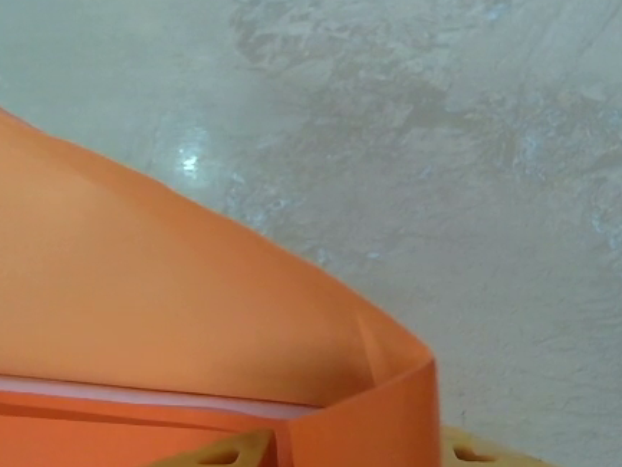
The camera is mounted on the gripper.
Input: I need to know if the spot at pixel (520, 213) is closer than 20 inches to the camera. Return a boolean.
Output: true
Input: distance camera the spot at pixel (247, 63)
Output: roughly 14.6 inches
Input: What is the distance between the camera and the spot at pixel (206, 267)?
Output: roughly 4.3 inches
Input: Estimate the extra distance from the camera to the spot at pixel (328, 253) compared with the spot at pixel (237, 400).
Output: roughly 7.0 inches
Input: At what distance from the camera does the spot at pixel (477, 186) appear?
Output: roughly 11.0 inches
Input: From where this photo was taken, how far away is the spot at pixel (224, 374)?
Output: roughly 4.2 inches
